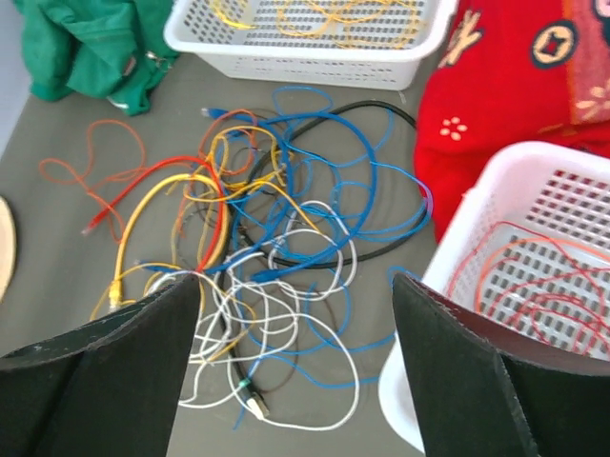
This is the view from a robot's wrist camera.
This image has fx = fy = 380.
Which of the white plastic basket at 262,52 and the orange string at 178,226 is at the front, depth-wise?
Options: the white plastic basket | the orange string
the white plastic basket
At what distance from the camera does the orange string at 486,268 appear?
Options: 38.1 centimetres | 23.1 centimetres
38.1 centimetres
